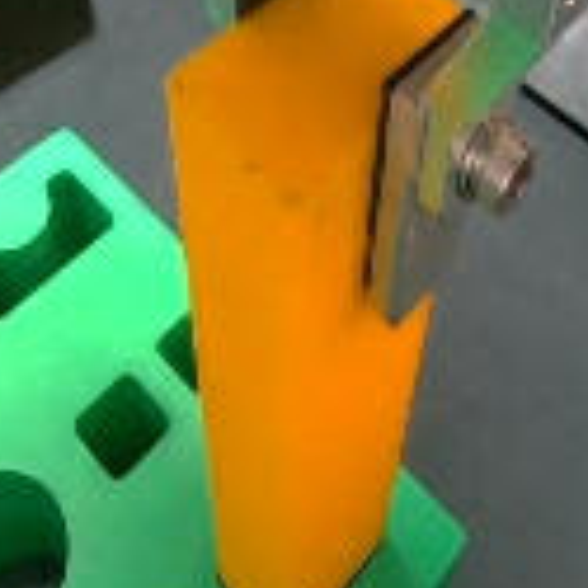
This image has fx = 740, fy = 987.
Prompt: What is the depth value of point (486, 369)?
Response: 348 mm

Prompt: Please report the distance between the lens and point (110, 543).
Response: 241 mm

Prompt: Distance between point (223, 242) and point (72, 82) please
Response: 343 mm

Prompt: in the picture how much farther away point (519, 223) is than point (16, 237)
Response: 90 mm

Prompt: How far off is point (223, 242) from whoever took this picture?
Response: 136 mm

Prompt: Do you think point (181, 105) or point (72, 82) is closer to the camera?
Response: Point (181, 105)

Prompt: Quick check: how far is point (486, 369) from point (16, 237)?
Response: 216 mm

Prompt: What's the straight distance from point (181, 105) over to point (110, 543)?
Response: 147 mm

